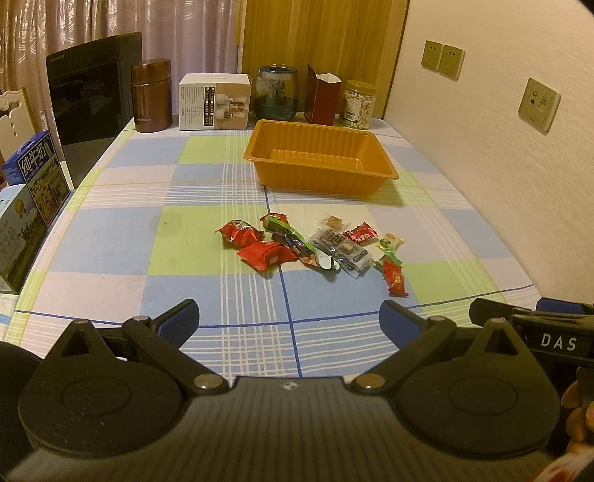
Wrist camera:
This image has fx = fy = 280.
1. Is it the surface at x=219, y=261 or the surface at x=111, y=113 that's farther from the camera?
surface at x=111, y=113
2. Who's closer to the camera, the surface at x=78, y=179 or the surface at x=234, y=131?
surface at x=234, y=131
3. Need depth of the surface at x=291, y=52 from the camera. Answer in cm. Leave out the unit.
71.5
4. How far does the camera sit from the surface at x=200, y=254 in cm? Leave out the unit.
36.9
